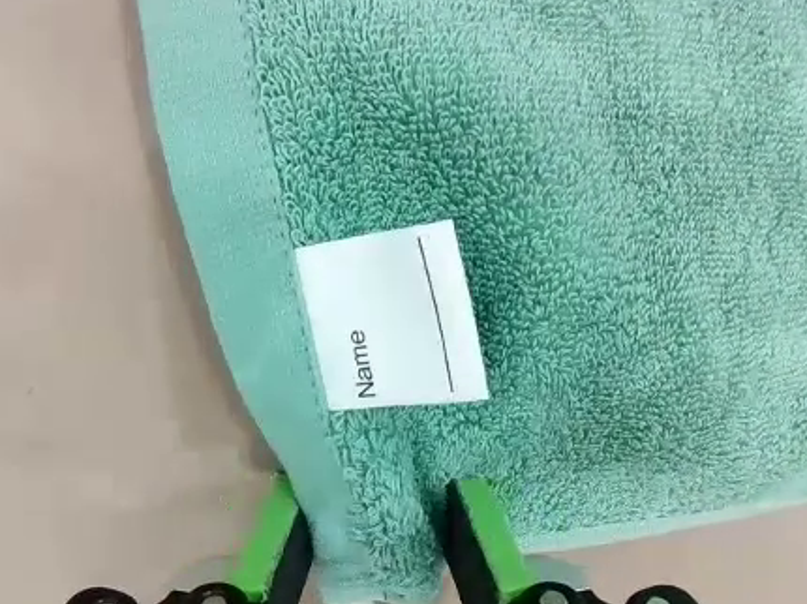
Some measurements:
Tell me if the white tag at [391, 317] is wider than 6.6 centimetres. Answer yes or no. no
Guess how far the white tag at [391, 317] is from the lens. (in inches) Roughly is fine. ~5 inches
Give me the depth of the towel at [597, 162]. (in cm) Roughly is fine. ~12 centimetres
